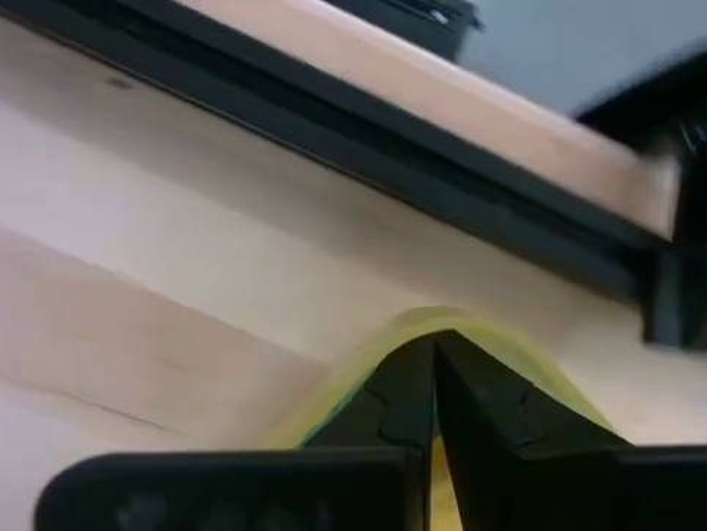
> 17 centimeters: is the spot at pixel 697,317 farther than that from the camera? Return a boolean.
false
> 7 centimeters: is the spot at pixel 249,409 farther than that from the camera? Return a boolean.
true
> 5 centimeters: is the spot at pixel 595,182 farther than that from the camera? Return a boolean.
true
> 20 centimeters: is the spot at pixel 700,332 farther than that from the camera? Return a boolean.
false
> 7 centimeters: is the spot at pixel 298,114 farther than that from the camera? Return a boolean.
true
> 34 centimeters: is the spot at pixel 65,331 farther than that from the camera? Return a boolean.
false
